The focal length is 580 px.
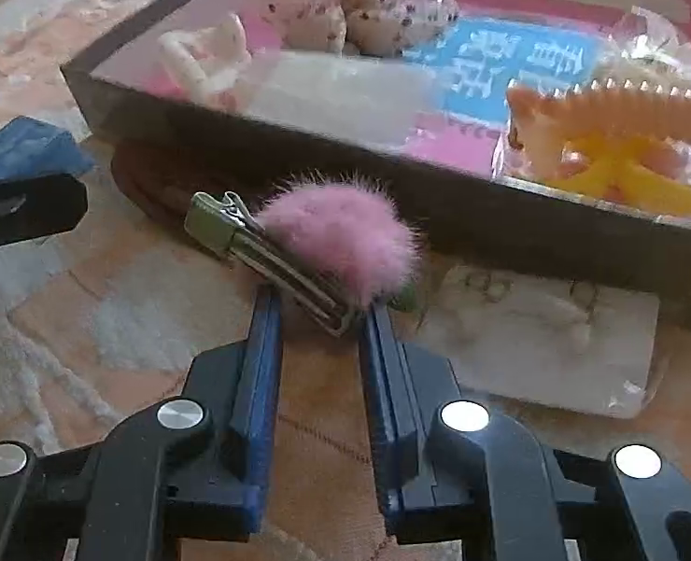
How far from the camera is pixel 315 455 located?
142 mm

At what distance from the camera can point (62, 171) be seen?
0.492 ft

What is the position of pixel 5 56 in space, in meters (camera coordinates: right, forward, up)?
(-0.263, 0.360, 0.161)

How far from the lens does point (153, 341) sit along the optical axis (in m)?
0.17

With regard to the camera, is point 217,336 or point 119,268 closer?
point 217,336

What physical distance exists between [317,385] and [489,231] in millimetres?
64

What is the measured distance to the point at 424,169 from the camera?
0.501 ft

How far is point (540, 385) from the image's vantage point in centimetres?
13.5

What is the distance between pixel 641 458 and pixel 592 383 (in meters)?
0.06

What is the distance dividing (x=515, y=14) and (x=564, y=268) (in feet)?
0.58

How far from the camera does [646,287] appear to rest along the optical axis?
0.14 m

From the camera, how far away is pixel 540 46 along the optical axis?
239 mm

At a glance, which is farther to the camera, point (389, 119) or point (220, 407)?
point (389, 119)

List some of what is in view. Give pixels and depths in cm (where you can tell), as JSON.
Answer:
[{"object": "brown hair accessory", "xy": [150, 178], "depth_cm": 21.0}, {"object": "shallow dark tray", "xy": [522, 225], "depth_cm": 14.9}, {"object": "pink fluffy hair clip", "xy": [345, 239], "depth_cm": 11.3}, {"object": "blue box", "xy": [24, 148], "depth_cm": 15.2}, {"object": "clear packet", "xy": [559, 340]}]

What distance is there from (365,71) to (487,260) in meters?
0.09

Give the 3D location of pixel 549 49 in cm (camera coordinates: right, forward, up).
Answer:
(9.6, 23.7, 10.2)

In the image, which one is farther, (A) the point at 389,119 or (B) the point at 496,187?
(A) the point at 389,119

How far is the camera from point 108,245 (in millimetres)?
204
